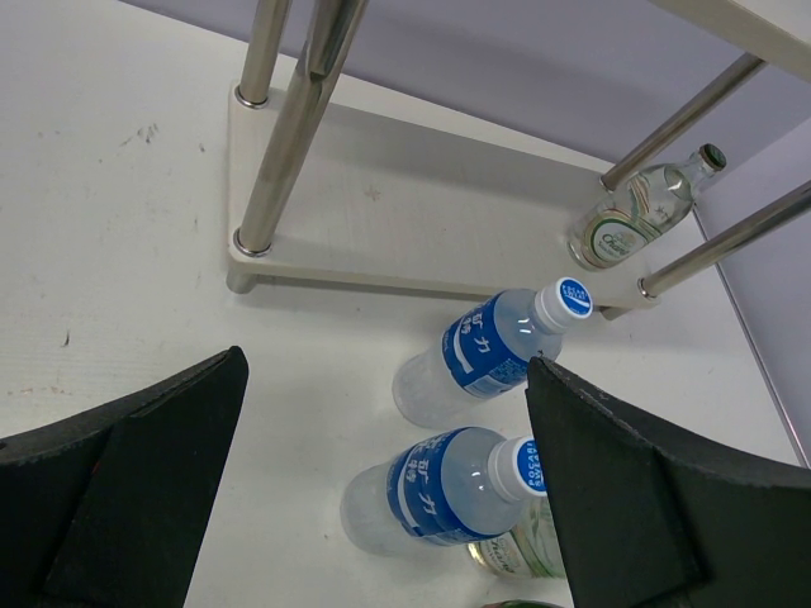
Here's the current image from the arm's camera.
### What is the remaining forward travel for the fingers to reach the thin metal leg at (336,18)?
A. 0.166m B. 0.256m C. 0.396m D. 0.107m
A

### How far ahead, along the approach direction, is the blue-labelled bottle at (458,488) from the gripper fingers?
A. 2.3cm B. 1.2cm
B

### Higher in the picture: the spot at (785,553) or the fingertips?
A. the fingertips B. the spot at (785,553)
A

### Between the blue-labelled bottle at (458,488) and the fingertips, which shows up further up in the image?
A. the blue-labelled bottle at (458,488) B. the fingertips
B

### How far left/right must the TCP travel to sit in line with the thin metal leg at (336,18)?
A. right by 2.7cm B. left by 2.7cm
B

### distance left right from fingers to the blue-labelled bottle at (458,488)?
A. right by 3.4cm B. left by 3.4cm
A

